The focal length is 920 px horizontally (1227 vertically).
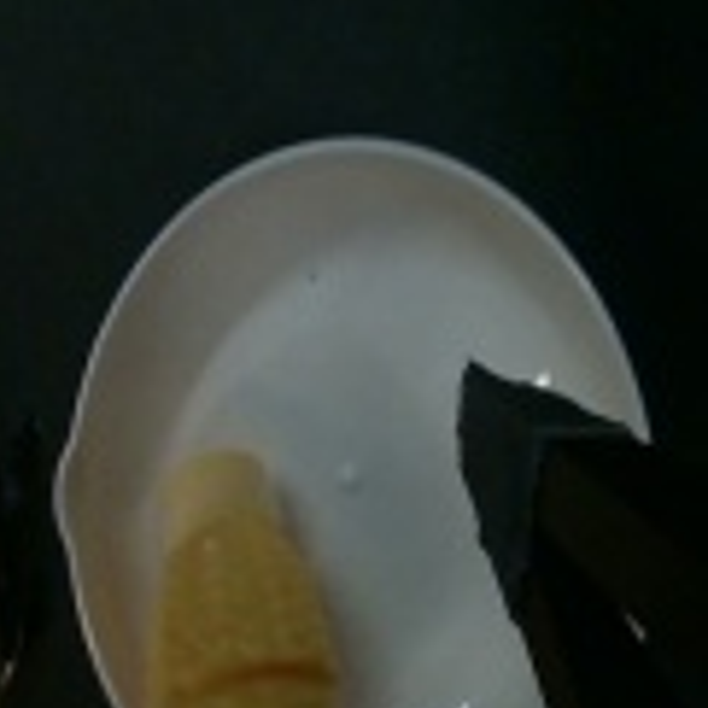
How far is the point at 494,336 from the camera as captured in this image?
19.6 cm

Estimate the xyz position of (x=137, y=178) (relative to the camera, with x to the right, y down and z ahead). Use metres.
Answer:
(-0.048, -0.029, 0.198)

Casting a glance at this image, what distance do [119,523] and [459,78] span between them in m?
0.100

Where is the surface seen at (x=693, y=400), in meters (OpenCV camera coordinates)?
(0.068, 0.007, 0.201)

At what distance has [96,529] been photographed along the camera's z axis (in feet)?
0.614

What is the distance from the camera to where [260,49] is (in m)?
0.196

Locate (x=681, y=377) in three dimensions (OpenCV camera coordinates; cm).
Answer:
(6.6, 0.3, 20.0)

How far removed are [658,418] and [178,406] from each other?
0.100 m

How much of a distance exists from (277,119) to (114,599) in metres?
0.084

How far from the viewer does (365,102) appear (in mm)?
197

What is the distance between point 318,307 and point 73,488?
5.9 centimetres

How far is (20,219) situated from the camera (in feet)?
0.650

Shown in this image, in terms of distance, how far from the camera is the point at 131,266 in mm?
199

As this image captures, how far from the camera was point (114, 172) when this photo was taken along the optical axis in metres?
0.198

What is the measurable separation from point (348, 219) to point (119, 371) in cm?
5.3

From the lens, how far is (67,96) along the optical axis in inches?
7.73

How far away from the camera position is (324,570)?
201mm
